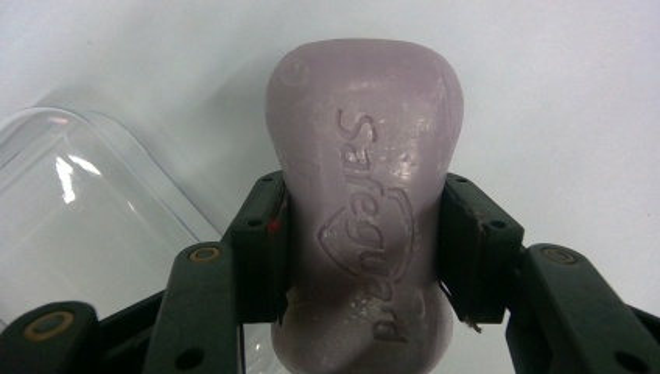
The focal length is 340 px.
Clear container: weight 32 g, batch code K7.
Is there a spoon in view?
No, there isn't.
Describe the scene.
A black gripper has its two jaws on either side of a pale purple bar of Safeguard soap. A clear plastic container is partly visible at the left, and the surface beneath is white.
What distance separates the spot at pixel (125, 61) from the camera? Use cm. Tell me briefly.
I'd say 13.3 centimetres.
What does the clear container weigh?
The clear container weighs 32 g.
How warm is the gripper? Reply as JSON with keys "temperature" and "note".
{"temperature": null, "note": "can't tell from the photo"}
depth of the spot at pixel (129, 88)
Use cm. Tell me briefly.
I'd estimate 13.5 centimetres.
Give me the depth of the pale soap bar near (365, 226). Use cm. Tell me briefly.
7.4 centimetres, roughly.
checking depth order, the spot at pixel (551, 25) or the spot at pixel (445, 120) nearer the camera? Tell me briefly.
The spot at pixel (445, 120) is closer.
